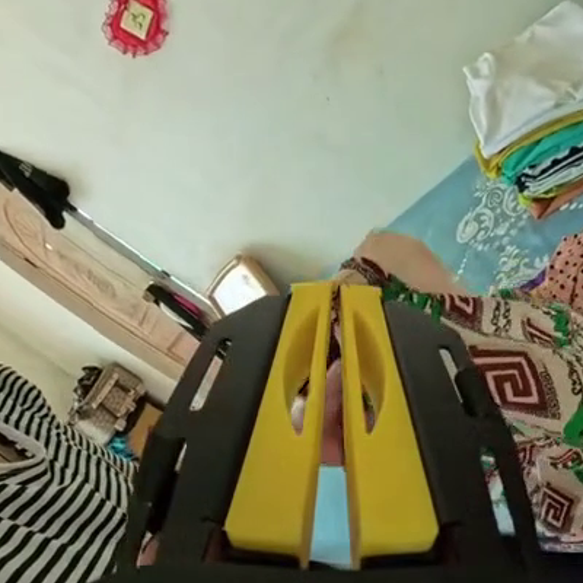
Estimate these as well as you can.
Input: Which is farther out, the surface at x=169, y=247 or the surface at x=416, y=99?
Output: The surface at x=169, y=247.
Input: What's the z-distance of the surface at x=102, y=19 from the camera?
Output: 1.23 m.
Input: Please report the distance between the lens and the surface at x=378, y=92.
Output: 1.15 m.
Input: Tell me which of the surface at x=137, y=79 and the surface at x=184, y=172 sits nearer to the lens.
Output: The surface at x=137, y=79.
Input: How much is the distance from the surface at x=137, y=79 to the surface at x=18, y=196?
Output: 1.21 m.
